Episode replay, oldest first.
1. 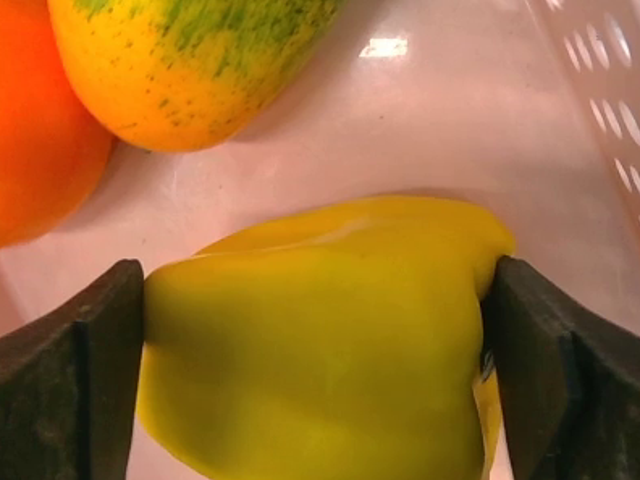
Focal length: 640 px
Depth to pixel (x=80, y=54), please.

13.6cm

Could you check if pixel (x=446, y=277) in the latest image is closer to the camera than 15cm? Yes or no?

yes

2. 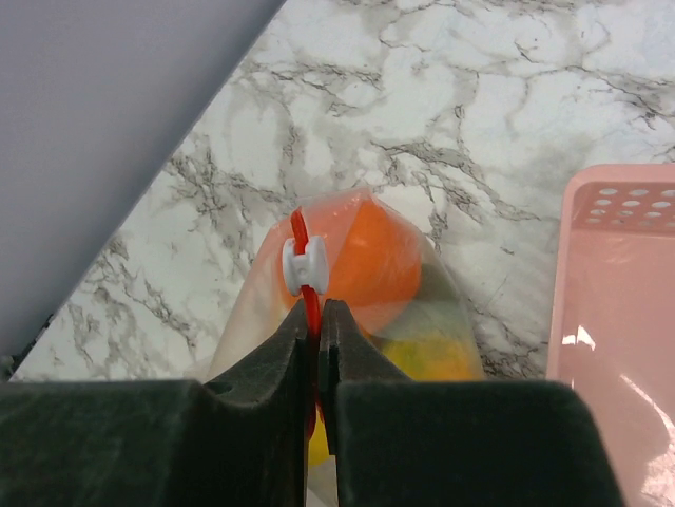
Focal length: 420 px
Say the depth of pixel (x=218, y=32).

46.2cm

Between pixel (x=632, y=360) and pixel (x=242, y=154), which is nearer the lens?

pixel (x=632, y=360)

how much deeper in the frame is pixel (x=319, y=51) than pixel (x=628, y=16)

10.6cm

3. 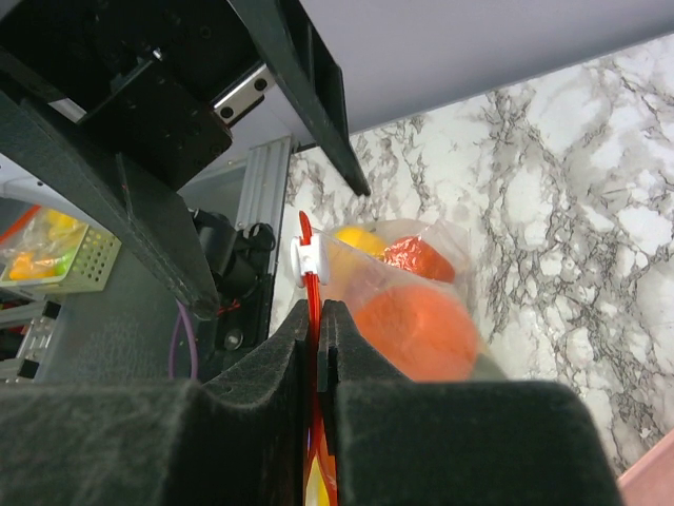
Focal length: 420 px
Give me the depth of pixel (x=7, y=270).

78.7cm

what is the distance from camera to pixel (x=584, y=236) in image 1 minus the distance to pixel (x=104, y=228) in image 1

-4.1cm

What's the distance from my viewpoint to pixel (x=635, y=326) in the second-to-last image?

27.5cm

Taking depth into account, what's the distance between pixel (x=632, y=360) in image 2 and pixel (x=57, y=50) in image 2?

52.5cm

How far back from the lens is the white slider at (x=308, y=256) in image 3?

12.4cm

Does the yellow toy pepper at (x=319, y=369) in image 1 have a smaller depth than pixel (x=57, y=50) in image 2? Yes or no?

yes

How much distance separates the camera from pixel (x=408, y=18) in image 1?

16.7cm

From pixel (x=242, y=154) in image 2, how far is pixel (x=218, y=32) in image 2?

15.0cm

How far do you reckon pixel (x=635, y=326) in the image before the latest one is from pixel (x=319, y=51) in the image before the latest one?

37.0cm

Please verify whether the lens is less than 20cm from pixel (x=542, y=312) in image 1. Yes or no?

yes

